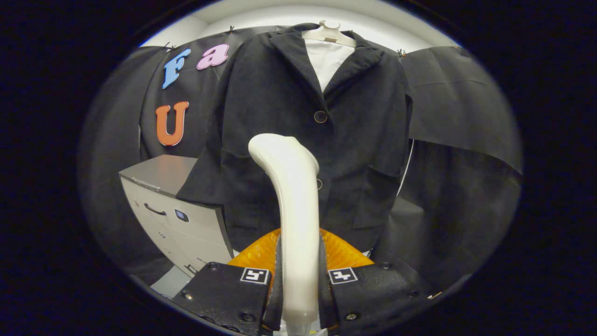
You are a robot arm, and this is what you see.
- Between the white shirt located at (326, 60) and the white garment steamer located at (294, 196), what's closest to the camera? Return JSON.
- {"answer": "white garment steamer"}
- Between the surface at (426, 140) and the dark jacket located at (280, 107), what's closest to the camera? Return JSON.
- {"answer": "dark jacket located at (280, 107)"}
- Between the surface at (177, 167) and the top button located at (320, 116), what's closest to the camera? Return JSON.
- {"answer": "top button located at (320, 116)"}
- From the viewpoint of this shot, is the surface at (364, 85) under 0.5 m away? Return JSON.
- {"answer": true}
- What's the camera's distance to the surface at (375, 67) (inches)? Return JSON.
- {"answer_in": 8.3}
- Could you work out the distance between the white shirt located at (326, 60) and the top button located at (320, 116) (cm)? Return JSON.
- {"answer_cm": 15.0}
